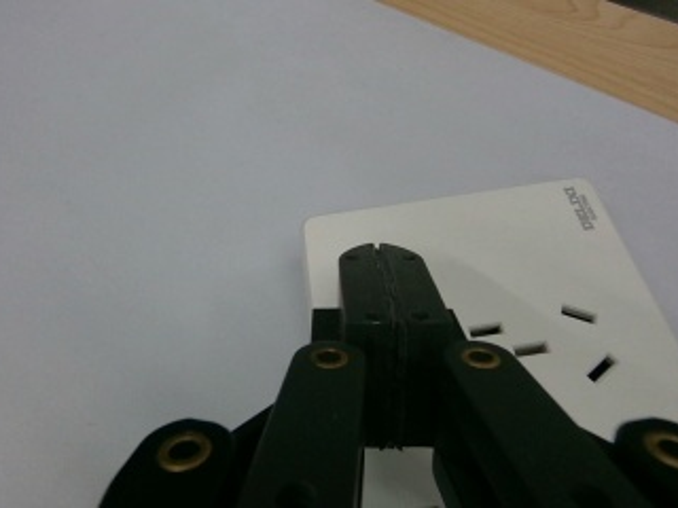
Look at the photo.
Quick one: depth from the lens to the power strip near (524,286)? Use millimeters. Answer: 118 millimeters
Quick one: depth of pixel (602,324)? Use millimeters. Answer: 111 millimeters
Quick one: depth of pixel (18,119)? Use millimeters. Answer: 205 millimeters
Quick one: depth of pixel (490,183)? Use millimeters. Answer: 166 millimeters
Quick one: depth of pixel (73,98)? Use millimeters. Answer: 210 millimeters
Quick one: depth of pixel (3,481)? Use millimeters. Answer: 126 millimeters
